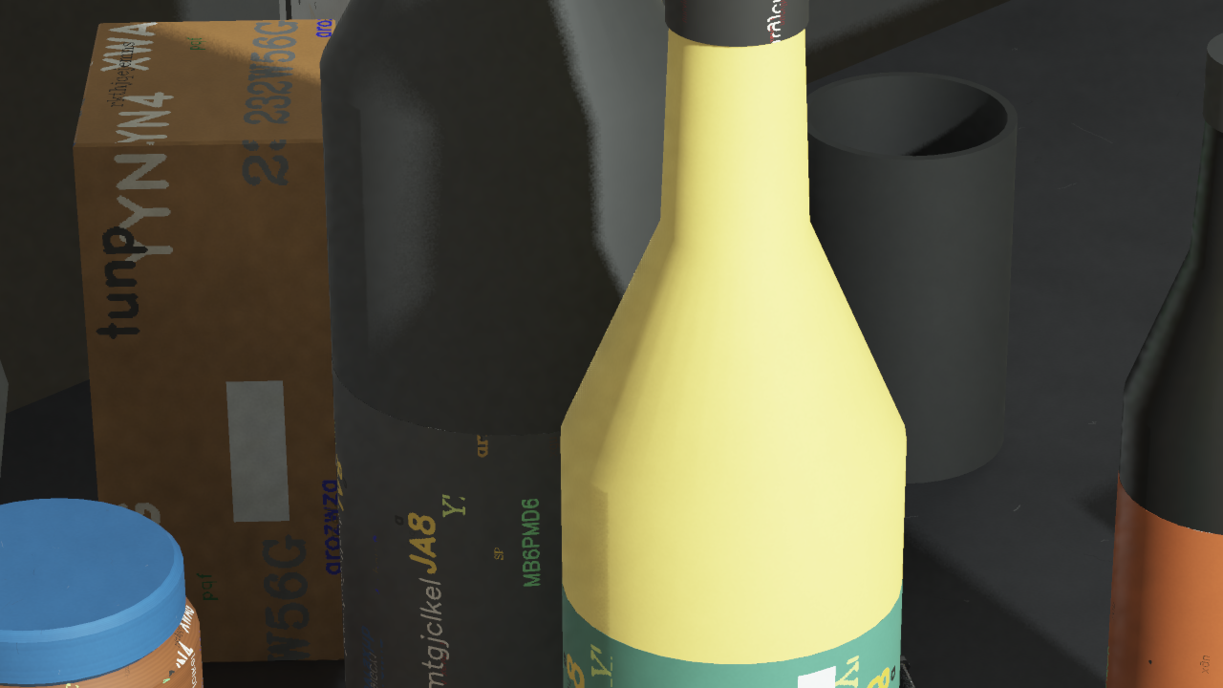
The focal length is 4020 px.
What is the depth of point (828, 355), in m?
0.856
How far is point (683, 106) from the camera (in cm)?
83.8
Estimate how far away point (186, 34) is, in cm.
114.7
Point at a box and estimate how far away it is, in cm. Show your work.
Location: (216, 318)
Opposite edges: (203, 21), (211, 663)
Apparent size = sqrt((211 - 203)^2 + (663 - 21)^2) = 642 px
True size ≈ 18.3 cm
Depth = focal length * true size / apparent size = 4020 * 18.3 / 642 = 114.6 cm
